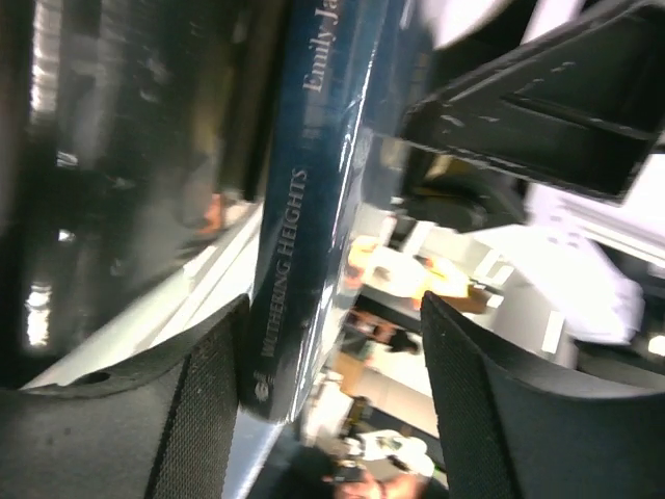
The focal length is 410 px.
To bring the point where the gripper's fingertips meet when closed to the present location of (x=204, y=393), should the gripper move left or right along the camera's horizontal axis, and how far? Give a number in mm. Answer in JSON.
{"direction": "left", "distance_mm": 31}

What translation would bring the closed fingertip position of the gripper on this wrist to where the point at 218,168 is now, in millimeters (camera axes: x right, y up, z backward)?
(-52, 56, -34)

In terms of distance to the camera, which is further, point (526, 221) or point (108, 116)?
point (526, 221)

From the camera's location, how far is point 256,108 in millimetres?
191

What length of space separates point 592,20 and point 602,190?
0.184 ft

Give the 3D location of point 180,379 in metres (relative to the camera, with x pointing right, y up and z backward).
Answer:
(-0.033, -0.027, -0.084)

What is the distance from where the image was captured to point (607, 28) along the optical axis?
0.426ft

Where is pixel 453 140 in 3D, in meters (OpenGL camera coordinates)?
(0.041, 0.039, -0.144)

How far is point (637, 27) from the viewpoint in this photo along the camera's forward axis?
0.129m

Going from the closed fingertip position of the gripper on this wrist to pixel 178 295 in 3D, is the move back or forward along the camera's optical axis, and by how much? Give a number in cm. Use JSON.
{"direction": "forward", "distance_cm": 5.1}

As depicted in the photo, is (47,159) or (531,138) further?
(531,138)

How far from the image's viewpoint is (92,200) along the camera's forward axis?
0.122 metres

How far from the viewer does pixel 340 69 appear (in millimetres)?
97

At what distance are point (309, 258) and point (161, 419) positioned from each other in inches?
2.10

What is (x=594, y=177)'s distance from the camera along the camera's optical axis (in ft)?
0.473

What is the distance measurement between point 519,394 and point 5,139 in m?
0.121

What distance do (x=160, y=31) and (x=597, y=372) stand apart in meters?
0.453

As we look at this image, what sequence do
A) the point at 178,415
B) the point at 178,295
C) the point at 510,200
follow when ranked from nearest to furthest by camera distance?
the point at 178,415, the point at 178,295, the point at 510,200

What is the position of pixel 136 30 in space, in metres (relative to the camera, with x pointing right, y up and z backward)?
(-0.057, 0.062, -0.114)

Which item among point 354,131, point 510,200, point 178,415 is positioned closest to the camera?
point 178,415

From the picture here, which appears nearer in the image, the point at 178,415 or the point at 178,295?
the point at 178,415

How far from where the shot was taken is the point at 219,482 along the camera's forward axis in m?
0.111

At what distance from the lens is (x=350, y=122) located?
0.101 m

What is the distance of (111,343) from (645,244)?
2.428ft

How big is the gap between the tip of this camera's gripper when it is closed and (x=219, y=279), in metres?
0.111

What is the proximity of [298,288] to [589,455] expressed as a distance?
78mm

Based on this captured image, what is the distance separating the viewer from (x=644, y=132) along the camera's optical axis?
13.5cm
